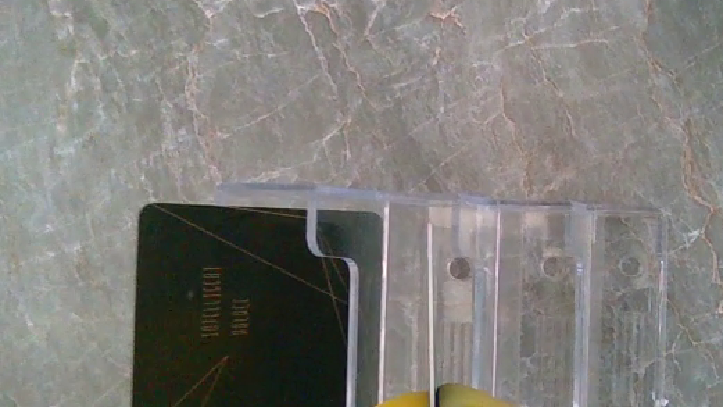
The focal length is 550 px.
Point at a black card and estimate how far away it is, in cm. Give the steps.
Location: (242, 313)
Opposite edges: (133, 374), (344, 382)
Span in pixels = √((344 − 133)² + (382 − 374)²) = 211 px
Physical span ≈ 4.4 cm
Depth = focal length × physical span / span in pixels = 550 × 4.4 / 211 = 11.5 cm
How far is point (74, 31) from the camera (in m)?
0.25
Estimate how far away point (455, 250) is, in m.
0.20
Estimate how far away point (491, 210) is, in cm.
19.8
